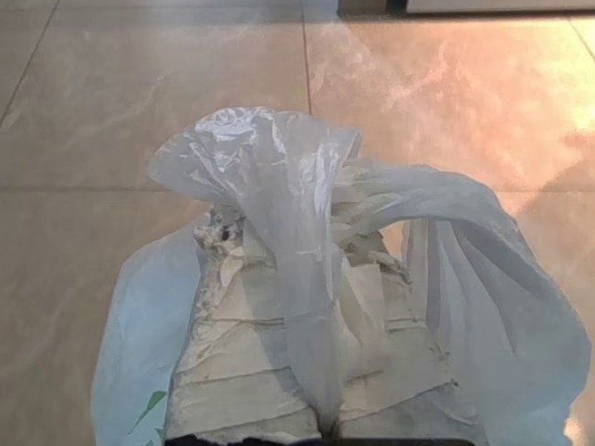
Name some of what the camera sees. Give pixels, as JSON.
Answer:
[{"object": "trash bag", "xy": [471, 303]}]

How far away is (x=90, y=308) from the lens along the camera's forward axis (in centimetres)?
86.1

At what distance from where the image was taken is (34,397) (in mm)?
769

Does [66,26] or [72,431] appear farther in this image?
[66,26]

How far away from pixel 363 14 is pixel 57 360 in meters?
1.06

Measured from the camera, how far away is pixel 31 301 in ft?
2.84

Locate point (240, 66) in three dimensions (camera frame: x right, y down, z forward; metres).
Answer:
(-0.128, -0.344, 1.271)

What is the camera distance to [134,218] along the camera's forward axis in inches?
38.57

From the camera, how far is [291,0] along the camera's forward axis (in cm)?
146.5

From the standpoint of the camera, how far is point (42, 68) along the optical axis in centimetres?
125.0

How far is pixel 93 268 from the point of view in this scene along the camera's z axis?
90.8 centimetres

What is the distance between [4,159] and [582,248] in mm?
1023

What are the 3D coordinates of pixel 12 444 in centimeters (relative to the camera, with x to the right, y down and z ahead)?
(-36.5, 28.3, 72.6)

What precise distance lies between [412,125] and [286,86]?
0.27 meters

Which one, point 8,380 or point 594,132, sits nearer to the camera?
point 8,380

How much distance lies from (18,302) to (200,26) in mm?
806

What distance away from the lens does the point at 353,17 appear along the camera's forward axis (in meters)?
1.42
